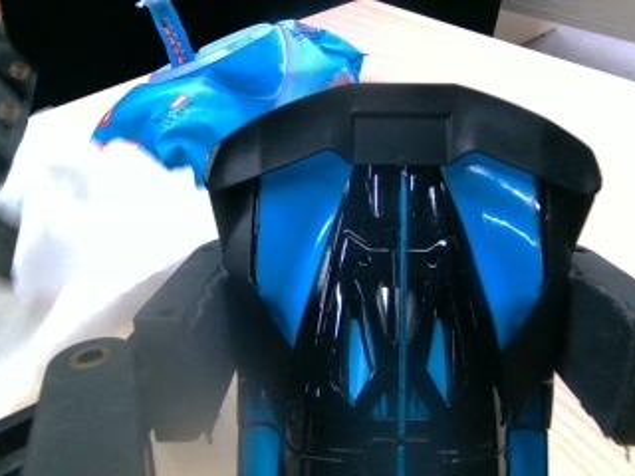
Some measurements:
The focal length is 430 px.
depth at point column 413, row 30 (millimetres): 493
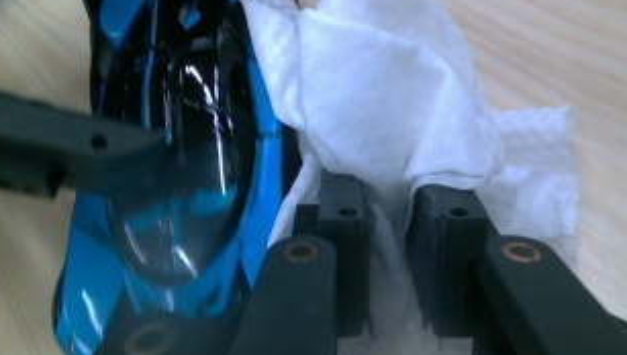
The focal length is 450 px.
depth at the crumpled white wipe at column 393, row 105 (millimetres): 68
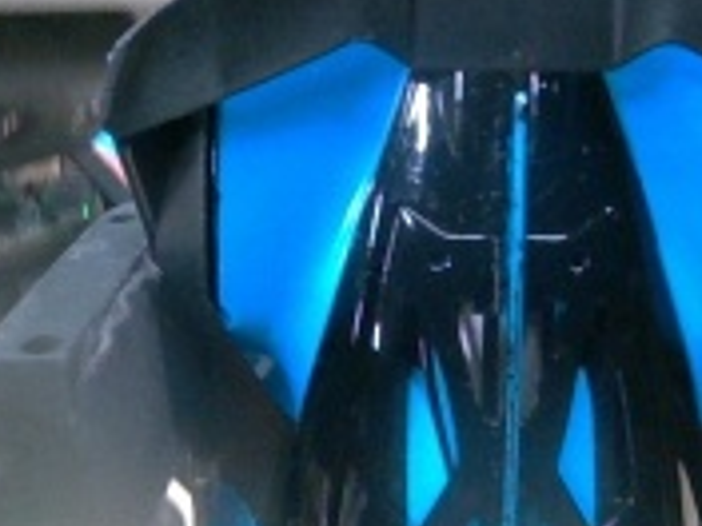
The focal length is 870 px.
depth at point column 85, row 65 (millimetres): 134
